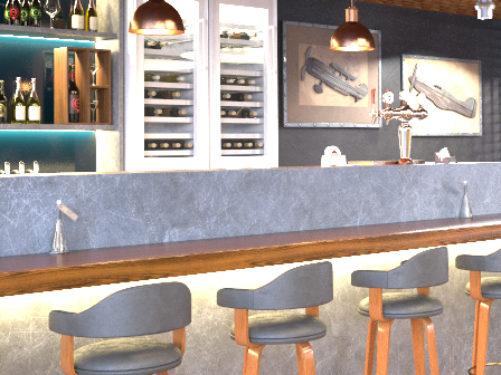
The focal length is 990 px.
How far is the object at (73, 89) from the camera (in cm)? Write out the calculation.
Edges: (73, 64), (72, 122)
Actual size ≈ 36.3 cm
Size in pixels = sqrt((73 - 72)^2 + (122 - 64)^2) = 58 px
Depth = focal length * actual size / size in pixels = 990 * 36.3 / 58 = 619.6 cm
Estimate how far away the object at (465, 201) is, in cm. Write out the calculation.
Edges: (465, 180), (465, 218)
Actual size ≈ 21.7 cm
Size in pixels = 218 - 180 = 38 px
Depth = focal length * actual size / size in pixels = 990 * 21.7 / 38 = 565.3 cm
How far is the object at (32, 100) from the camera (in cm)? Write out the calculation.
Edges: (32, 78), (34, 123)
Actual size ≈ 27.4 cm
Size in pixels = sqrt((34 - 32)^2 + (123 - 78)^2) = 45 px
Depth = focal length * actual size / size in pixels = 990 * 27.4 / 45 = 602.8 cm
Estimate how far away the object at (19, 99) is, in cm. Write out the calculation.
Edges: (19, 77), (16, 123)
Actual size ≈ 27.6 cm
Size in pixels = sqrt((19 - 16)^2 + (123 - 77)^2) = 46 px
Depth = focal length * actual size / size in pixels = 990 * 27.6 / 46 = 594.0 cm
